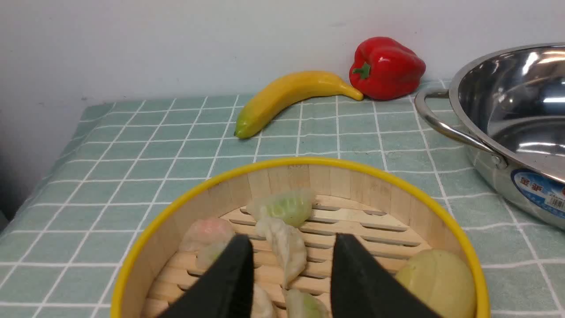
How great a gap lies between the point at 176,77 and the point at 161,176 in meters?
0.20

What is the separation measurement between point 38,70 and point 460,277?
578 millimetres

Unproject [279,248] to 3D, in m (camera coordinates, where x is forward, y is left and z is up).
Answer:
(0.286, 0.003, -0.061)

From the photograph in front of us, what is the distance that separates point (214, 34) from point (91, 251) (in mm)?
304

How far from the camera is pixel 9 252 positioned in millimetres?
340

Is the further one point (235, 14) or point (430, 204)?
point (235, 14)

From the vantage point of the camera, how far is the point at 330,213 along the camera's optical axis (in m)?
0.34

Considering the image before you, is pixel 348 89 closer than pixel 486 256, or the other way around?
pixel 486 256

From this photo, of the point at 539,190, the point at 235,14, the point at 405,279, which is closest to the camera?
the point at 405,279

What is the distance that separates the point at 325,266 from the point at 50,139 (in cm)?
52.6

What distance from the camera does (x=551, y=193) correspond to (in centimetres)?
27.1

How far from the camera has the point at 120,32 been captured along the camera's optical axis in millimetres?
514

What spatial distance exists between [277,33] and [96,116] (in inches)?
10.52

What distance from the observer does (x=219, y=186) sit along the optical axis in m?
0.33

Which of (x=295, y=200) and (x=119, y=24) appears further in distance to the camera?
(x=119, y=24)

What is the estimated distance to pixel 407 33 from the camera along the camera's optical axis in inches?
19.52

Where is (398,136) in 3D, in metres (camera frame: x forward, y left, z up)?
(0.425, -0.122, 0.029)

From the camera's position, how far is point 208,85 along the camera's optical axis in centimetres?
55.5

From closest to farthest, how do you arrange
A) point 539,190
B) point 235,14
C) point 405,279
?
point 405,279
point 539,190
point 235,14

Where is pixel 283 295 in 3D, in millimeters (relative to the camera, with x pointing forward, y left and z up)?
(266, 0, -88)

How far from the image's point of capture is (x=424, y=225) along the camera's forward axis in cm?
29.7

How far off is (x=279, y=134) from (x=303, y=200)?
5.65 inches

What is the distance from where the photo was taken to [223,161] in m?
0.42
